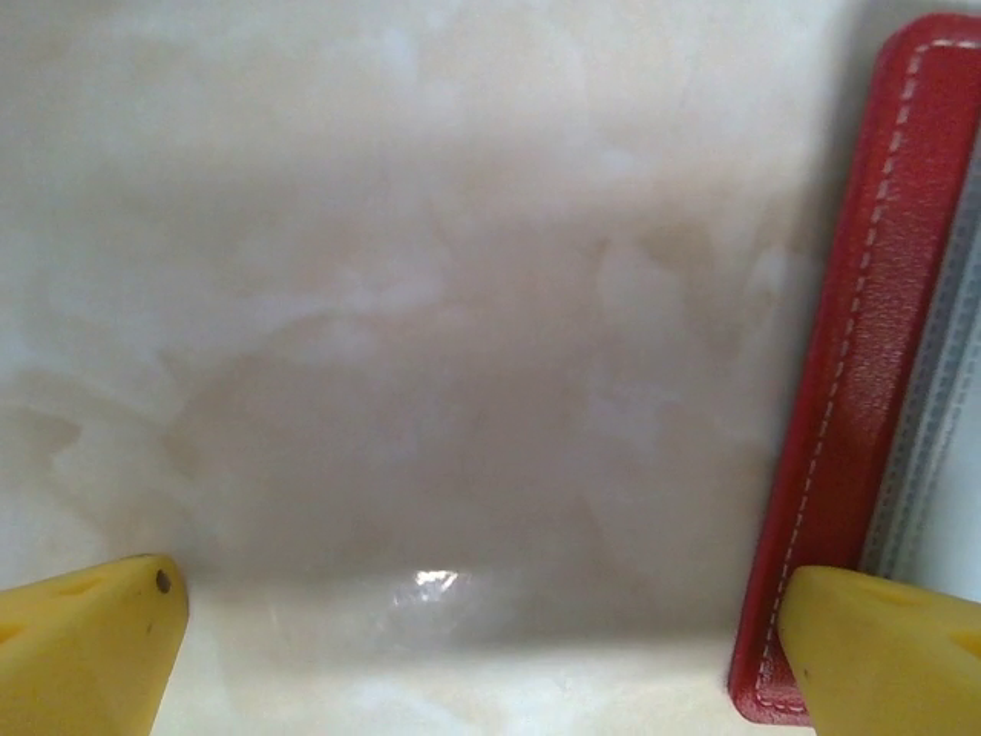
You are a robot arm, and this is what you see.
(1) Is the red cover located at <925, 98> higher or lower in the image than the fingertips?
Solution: The red cover located at <925, 98> is higher in the image.
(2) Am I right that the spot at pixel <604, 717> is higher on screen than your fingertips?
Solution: No.
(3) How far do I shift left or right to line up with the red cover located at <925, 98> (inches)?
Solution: For the red cover located at <925, 98>: 2.1 in right.
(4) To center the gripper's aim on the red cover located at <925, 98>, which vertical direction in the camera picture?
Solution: In the picture, up.
